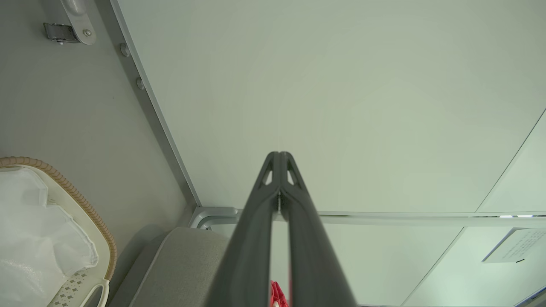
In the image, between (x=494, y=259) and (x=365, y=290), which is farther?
(x=365, y=290)

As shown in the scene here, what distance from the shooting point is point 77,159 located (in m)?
0.473

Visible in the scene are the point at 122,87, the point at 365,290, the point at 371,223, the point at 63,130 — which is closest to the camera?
the point at 63,130

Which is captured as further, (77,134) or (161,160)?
(161,160)

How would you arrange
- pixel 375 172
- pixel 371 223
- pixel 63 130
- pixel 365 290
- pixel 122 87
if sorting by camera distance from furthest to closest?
pixel 365 290
pixel 371 223
pixel 375 172
pixel 122 87
pixel 63 130

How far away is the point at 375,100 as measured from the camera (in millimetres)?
558

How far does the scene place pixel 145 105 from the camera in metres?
0.697

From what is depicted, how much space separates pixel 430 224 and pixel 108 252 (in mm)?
993

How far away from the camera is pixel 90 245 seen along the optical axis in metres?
0.385

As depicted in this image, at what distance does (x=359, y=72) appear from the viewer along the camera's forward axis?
522 millimetres

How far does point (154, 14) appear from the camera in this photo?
0.500m

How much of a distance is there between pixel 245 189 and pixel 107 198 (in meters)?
0.444

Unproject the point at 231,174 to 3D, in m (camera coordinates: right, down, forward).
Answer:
(-0.160, 0.115, 0.796)

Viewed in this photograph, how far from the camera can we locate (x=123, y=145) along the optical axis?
0.607 metres

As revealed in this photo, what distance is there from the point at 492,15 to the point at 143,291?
40.07 inches

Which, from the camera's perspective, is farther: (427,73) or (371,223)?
(371,223)

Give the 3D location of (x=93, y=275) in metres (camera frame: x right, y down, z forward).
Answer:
(-0.349, 0.254, 0.378)

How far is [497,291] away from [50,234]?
73.68 inches

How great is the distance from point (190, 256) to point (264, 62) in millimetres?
572

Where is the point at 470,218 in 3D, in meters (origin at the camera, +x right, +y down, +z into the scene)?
(0.716, 0.274, 0.725)

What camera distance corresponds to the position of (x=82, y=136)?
48.7 cm

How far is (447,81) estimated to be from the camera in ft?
1.635

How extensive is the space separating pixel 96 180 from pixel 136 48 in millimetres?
366
